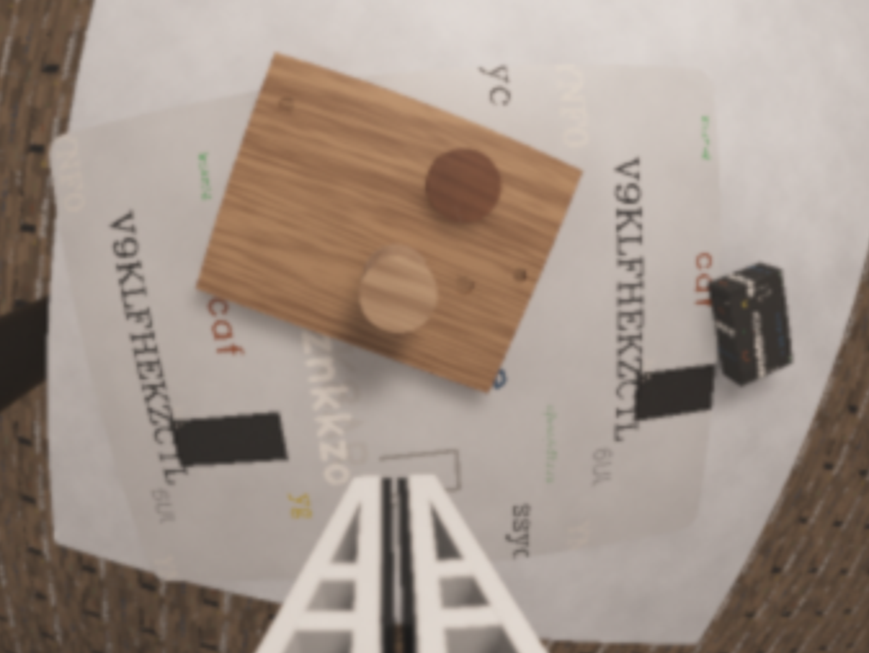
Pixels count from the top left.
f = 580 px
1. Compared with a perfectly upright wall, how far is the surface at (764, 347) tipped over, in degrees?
90
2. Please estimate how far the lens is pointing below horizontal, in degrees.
75
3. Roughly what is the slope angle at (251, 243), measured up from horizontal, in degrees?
0
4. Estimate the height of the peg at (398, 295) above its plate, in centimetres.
5.4
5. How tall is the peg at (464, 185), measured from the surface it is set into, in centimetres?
0.8
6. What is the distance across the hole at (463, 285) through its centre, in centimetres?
1.2
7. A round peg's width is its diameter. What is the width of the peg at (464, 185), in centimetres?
4.3
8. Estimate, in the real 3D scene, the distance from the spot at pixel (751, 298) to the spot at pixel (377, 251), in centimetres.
24.8
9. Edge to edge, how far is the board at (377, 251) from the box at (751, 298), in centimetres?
12.0
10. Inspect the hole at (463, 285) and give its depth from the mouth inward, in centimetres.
0.5
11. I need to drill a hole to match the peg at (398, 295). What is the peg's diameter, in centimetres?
3.9
